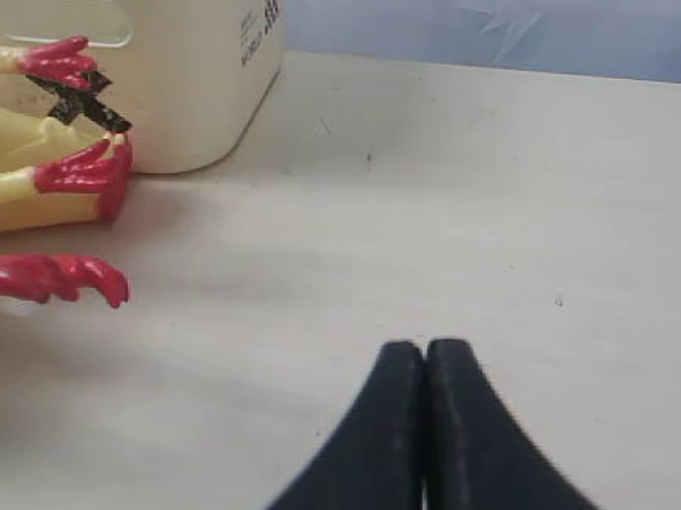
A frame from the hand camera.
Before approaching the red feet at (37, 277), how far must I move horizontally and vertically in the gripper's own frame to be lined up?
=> 136 millimeters left, 52 millimeters down
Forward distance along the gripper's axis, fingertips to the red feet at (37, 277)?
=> 148 millimeters
